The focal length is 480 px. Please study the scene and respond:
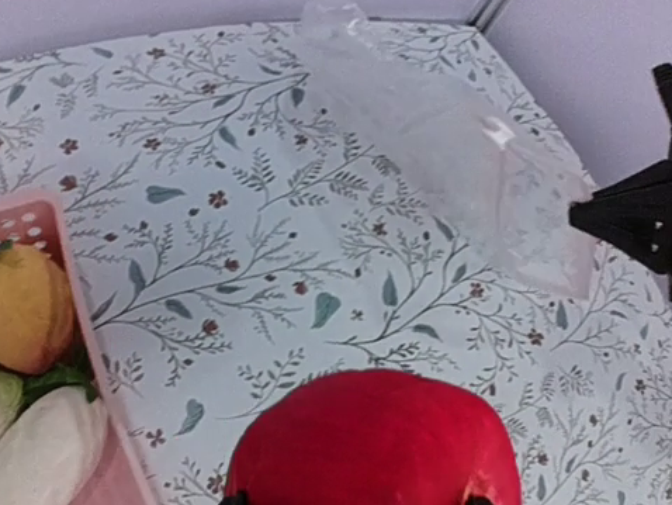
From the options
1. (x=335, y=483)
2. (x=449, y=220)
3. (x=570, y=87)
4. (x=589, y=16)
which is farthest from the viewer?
(x=570, y=87)

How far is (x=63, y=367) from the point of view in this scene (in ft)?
0.82

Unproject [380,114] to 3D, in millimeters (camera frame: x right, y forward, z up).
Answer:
(46, 494, 146)

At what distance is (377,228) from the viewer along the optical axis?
42.4cm

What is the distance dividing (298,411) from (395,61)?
54.6 cm

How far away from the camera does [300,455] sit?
8.2 cm

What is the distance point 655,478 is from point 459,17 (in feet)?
2.33

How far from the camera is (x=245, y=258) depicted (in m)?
0.37

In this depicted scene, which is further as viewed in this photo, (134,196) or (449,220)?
(449,220)

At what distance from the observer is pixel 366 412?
0.283ft

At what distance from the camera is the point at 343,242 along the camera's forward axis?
1.327ft

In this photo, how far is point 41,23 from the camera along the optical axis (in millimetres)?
385

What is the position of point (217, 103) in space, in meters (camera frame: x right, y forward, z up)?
(-0.114, 0.436, 0.143)

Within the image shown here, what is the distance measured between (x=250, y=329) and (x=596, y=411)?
34.0 centimetres

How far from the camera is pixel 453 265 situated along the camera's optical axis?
0.43 meters

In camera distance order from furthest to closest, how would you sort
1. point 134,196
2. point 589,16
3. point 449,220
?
point 589,16
point 449,220
point 134,196

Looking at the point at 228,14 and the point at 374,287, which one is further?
the point at 228,14

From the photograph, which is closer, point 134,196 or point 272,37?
point 134,196

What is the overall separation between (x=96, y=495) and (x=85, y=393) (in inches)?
2.94

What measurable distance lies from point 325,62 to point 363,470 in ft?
1.66

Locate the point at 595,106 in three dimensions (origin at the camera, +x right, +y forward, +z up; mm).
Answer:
(379, 614, 220)

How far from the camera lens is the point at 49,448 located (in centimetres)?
21.2

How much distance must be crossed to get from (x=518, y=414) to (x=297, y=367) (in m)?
0.20
